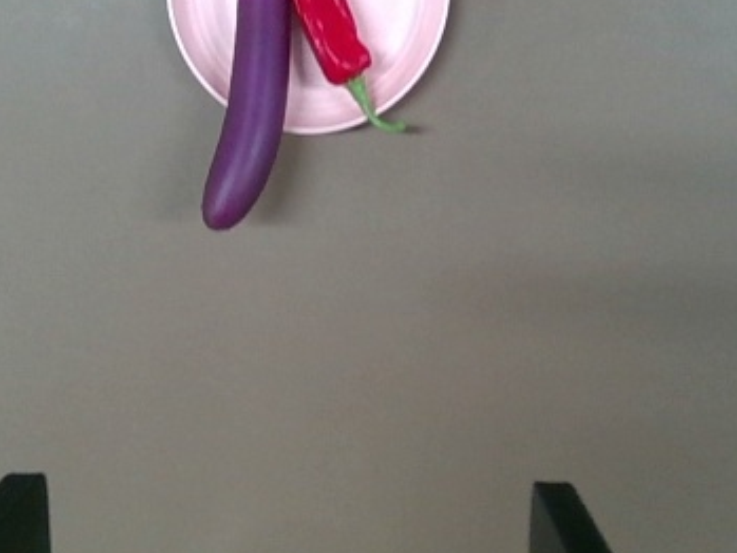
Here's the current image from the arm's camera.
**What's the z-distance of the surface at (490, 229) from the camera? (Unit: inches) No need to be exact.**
Around 24 in.

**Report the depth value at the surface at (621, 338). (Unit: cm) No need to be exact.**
Around 64 cm.

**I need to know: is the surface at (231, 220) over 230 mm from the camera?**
Yes.

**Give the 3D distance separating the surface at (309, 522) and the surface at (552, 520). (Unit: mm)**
Around 584 mm.

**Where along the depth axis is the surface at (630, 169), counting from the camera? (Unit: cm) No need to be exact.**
Around 61 cm.

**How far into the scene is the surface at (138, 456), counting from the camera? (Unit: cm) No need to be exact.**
Around 68 cm.

